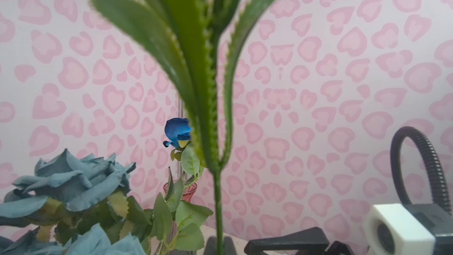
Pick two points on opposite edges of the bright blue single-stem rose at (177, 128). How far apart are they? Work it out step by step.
Actual size: about 3.9 cm
Edges: (176, 147), (178, 118)
Size in pixels = sqrt((178 - 176)^2 + (147 - 118)^2) = 29 px
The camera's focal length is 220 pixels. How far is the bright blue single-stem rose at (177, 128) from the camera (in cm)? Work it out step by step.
Distance = focal length * actual size / size in pixels = 220 * 3.9 / 29 = 29.6 cm
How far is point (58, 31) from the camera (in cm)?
50.6
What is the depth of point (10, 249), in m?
0.19
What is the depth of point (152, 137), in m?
0.78
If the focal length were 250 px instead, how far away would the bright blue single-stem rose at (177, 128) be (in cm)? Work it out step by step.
Distance = focal length * actual size / size in pixels = 250 * 3.9 / 29 = 33.6 cm
